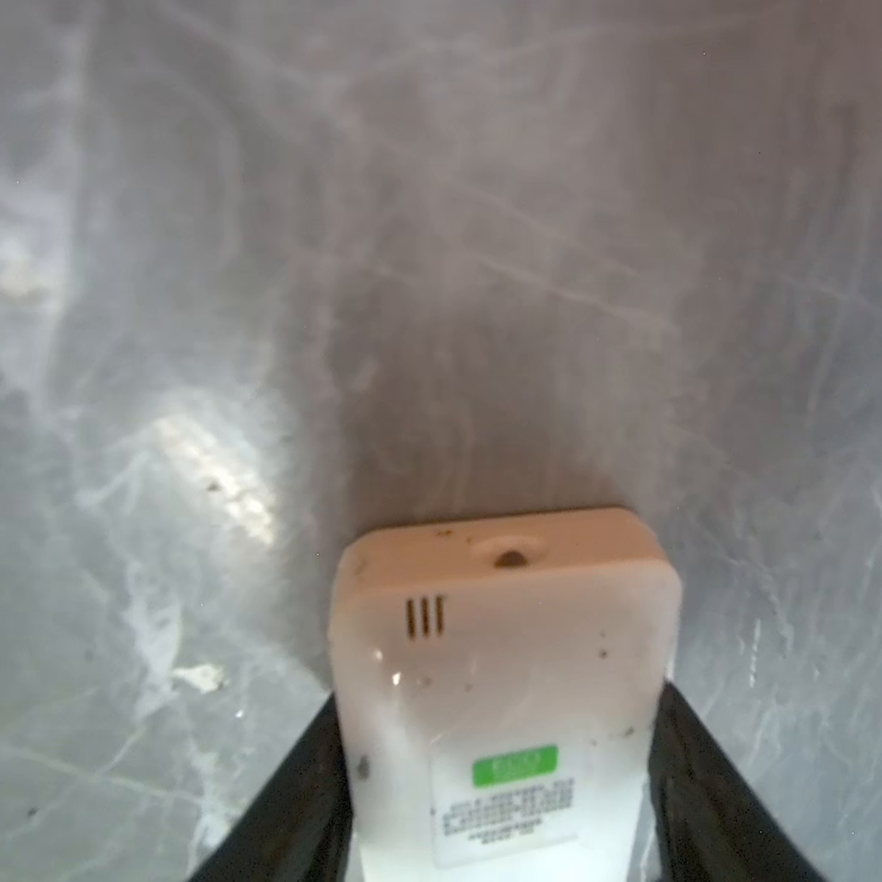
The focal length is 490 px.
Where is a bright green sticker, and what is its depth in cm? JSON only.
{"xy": [495, 769], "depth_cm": 8.4}
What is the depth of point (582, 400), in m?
0.080
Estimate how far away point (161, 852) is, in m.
0.104
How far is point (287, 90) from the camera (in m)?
0.058
